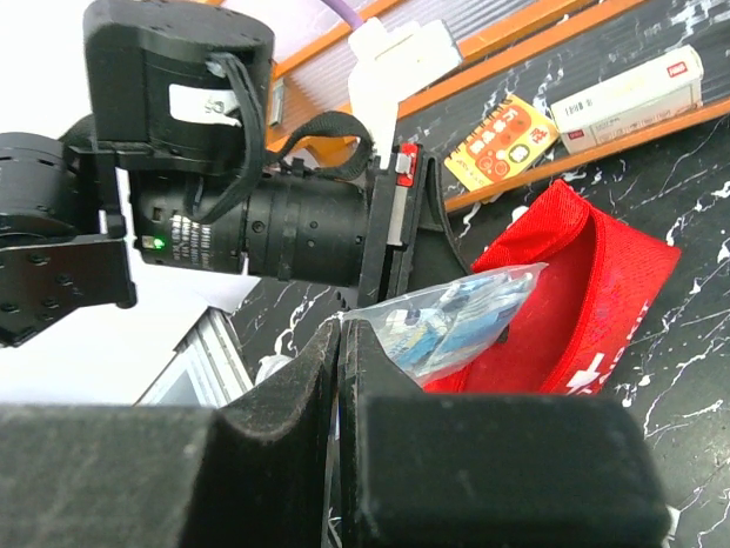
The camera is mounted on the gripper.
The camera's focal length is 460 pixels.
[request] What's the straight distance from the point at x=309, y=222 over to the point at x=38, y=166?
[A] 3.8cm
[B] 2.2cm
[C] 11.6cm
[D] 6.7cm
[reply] [C] 11.6cm
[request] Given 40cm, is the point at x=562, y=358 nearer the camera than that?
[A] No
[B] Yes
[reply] [B] Yes
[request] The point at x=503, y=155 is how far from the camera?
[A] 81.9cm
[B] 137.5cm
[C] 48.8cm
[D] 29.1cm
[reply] [C] 48.8cm
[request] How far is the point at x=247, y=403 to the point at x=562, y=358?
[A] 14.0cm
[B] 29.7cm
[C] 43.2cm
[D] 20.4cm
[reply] [D] 20.4cm
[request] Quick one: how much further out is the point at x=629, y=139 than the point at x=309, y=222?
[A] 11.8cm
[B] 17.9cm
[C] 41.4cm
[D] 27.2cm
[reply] [B] 17.9cm
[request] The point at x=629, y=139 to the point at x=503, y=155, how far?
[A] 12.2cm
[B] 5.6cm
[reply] [A] 12.2cm
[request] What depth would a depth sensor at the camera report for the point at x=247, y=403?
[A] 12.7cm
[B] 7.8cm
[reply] [B] 7.8cm
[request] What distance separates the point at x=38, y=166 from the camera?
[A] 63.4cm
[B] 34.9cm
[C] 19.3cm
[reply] [C] 19.3cm
